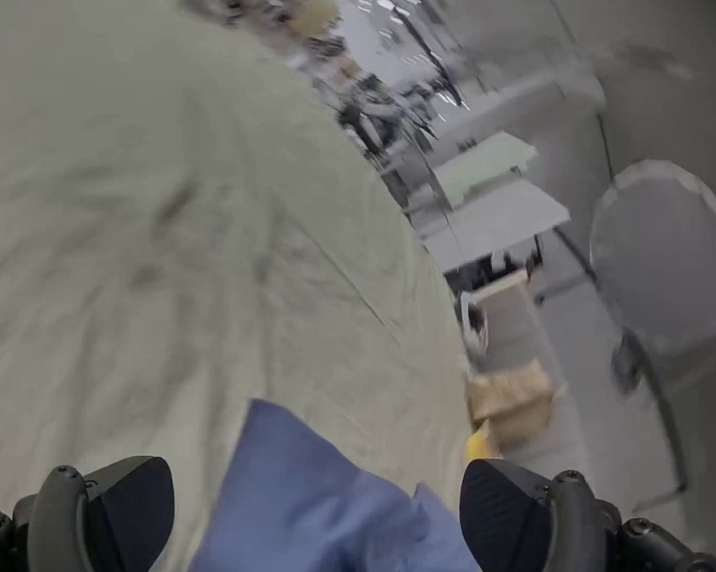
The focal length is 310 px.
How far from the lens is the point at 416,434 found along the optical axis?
1.096 ft

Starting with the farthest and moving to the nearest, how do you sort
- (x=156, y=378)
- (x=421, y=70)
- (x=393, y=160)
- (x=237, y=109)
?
(x=421, y=70) → (x=393, y=160) → (x=237, y=109) → (x=156, y=378)

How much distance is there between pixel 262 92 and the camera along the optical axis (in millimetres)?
451

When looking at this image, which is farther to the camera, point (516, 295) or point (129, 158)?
point (516, 295)

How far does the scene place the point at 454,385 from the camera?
0.569m

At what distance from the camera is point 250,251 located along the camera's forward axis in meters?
0.225

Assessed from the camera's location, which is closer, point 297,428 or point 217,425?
point 217,425

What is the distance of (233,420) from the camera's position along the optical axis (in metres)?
0.142

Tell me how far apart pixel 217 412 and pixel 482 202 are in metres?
4.088

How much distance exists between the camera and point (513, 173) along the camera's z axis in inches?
147.89

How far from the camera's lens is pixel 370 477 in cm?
21.7

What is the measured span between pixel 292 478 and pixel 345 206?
1.328 feet

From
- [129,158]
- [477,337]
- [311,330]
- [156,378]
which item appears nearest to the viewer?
[156,378]

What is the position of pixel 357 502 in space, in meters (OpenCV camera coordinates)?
(0.004, 0.161, 0.190)

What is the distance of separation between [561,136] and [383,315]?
734.4cm

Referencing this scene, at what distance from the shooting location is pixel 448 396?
504 millimetres

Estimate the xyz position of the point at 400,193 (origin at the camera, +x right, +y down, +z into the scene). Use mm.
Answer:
(671, -1423, 4579)

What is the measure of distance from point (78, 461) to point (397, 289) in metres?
0.466

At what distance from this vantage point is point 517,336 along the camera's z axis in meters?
1.200

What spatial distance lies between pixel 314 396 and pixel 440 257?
11.097 ft

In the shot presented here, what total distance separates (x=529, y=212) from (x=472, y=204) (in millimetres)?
950

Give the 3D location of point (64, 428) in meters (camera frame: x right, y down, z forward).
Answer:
(-0.112, 0.052, 0.070)

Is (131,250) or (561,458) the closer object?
(131,250)
